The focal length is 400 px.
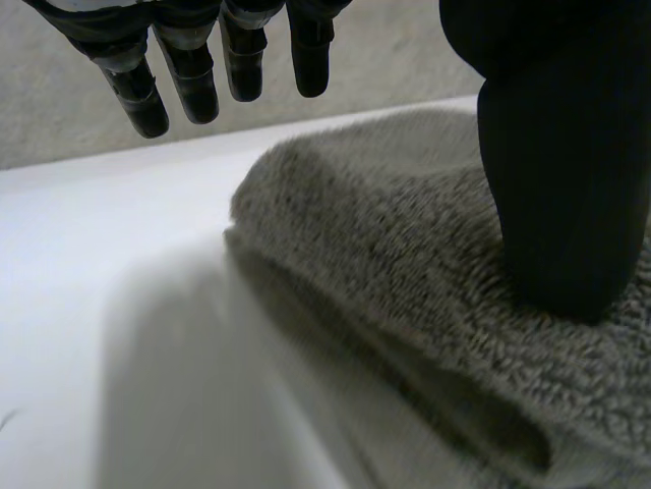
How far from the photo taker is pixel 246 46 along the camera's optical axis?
0.857ft

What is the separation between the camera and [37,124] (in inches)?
20.89

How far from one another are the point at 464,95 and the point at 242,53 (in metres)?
0.710

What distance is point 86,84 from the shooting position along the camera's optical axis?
53.9cm

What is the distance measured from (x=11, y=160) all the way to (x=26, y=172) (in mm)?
45

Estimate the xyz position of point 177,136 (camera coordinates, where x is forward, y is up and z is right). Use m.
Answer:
(0.616, 0.173, -0.231)

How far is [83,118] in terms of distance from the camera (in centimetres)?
55.2

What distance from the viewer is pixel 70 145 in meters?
0.556

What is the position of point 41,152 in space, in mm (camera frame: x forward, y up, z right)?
(543, 131, -391)

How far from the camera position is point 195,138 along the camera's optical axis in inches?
24.73

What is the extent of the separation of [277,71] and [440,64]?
1.146 feet

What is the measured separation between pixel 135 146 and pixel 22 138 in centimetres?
13.7

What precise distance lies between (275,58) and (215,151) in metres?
0.202

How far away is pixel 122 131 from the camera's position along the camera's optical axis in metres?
0.581

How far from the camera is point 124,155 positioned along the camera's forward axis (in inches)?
22.24

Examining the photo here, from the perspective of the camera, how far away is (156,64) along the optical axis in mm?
568

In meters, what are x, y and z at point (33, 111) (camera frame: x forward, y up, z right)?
(0.523, 0.180, -0.388)

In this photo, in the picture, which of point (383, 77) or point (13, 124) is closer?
point (13, 124)

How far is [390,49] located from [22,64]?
566 mm
